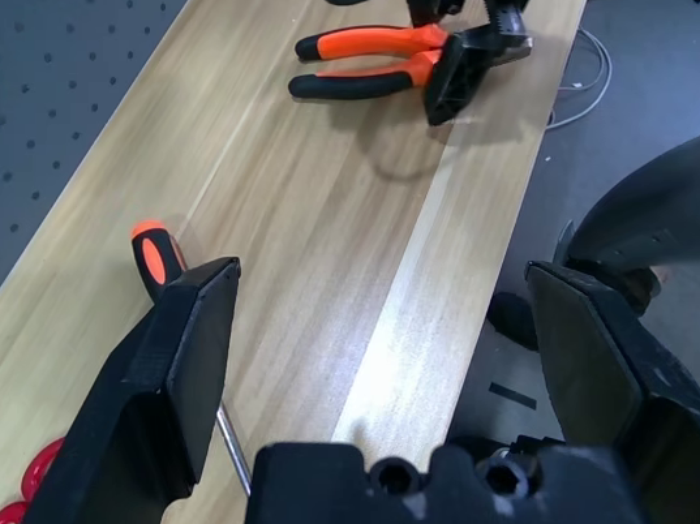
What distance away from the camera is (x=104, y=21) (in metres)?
0.337

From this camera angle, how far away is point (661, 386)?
77 millimetres

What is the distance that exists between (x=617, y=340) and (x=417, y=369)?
18.7cm

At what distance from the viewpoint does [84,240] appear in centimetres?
33.3

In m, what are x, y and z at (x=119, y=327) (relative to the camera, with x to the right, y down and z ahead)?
(-0.139, 0.039, 0.308)

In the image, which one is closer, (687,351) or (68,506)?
(68,506)

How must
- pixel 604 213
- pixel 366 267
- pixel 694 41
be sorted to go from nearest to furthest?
pixel 366 267, pixel 604 213, pixel 694 41

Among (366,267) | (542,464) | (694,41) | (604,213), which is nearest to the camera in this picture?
(542,464)

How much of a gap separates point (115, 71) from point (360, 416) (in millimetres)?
289

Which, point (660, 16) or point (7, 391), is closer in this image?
point (7, 391)

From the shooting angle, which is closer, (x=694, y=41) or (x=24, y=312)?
(x=24, y=312)

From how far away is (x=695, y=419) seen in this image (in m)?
0.072

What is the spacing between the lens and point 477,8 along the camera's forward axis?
13.89 inches

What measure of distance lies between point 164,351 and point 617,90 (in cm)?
112.5

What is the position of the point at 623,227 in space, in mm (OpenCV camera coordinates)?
(229, -29, 430)

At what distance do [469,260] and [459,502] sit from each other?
0.789 ft

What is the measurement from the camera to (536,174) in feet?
3.127

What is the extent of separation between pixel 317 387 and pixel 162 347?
19.4 cm

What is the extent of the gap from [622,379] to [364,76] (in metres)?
0.282

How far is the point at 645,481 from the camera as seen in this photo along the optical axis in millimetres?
81

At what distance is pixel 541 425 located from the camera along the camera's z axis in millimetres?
794

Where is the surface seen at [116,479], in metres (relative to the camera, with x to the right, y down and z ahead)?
(-0.033, 0.031, 0.073)

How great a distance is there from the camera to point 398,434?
0.258 meters
